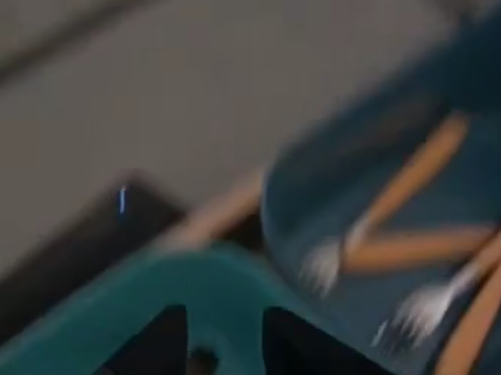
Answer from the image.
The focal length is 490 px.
### To put the orange handle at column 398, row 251 dead centre, is aiming the camera a bit more to the left the correct fix?
no

### If a conveyor moved the orange handle sideways until it reached the gripper, would it carry the orange handle right or left in the camera image?
left

